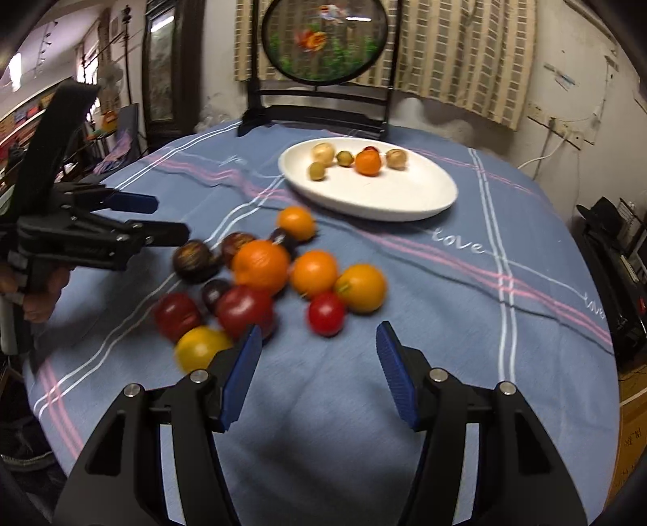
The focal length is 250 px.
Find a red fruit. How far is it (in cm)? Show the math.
Position in the image: (326, 313)
Edges: (320, 336), (332, 290)
Size in the image = √((332 − 320)² + (336 − 290)²) = 48 px
Actual size ≈ 3.4 cm
Distance from the camera = focal length × actual size ÷ size in the image = 250 × 3.4 ÷ 48 = 17.7 cm
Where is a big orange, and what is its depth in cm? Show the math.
Position in the image: (261, 265)
Edges: (234, 256), (289, 274)
Size in the image = √((289 − 234)² + (274 − 256)²) = 58 px
Actual size ≈ 4.5 cm
Distance from the camera = focal length × actual size ÷ size in the image = 250 × 4.5 ÷ 58 = 19.4 cm
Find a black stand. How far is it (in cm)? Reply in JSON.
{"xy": [317, 119], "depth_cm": 51.9}
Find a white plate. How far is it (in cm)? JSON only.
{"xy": [384, 194], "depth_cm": 32.2}
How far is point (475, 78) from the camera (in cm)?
59.2
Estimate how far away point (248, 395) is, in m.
0.141
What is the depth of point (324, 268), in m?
0.187
